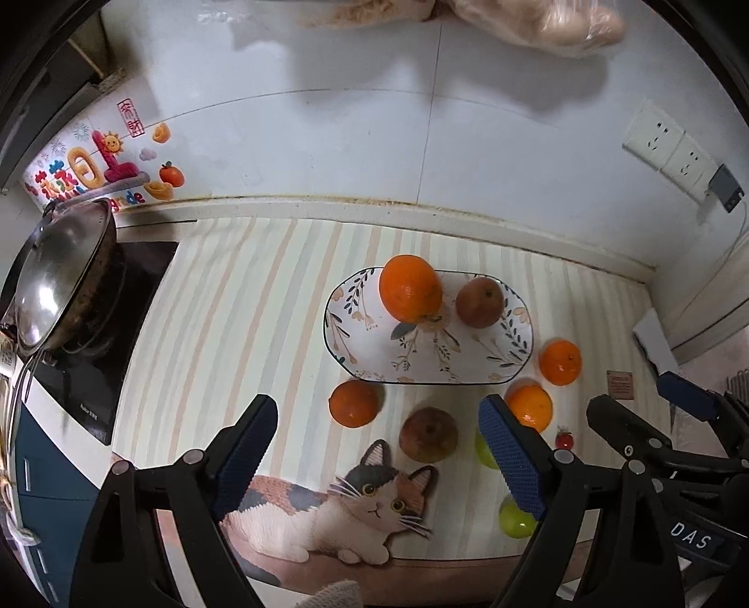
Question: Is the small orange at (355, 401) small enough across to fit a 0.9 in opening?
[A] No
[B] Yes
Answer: A

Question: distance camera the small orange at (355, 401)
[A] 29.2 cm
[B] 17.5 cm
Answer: A

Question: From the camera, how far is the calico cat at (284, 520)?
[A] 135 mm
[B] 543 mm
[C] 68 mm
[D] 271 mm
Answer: D

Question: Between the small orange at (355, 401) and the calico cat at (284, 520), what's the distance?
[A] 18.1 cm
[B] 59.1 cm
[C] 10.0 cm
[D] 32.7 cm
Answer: A

